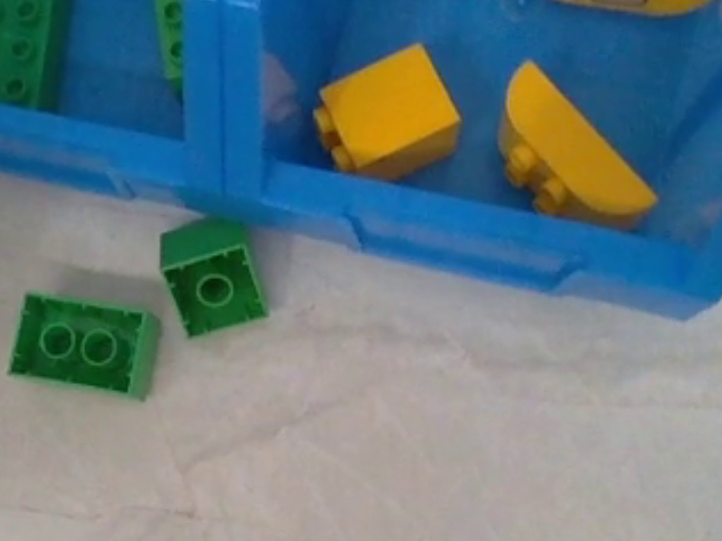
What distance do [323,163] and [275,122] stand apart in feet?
0.185

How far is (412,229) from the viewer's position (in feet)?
0.952

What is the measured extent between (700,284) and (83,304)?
20.1cm

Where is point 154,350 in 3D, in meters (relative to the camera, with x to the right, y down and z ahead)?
(-0.077, 0.030, 0.326)

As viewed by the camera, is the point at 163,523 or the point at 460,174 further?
the point at 460,174

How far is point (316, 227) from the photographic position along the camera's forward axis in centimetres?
31.1

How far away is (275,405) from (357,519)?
51 mm

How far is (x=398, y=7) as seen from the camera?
0.364 metres

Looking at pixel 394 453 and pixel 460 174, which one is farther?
pixel 460 174

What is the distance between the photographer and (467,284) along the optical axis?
337 mm

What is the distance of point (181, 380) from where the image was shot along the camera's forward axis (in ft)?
1.088

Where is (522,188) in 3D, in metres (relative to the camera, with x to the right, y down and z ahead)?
(0.058, -0.029, 0.343)

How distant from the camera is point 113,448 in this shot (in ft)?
1.069

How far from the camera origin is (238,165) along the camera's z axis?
0.283 m

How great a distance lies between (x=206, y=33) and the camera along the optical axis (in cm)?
25.1

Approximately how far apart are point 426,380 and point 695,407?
92mm

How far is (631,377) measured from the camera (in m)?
0.327

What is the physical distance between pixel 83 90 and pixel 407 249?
0.499 feet

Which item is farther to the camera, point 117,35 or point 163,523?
point 117,35

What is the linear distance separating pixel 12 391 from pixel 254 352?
0.317ft

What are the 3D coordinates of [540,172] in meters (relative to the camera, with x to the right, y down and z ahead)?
(0.060, -0.033, 0.321)
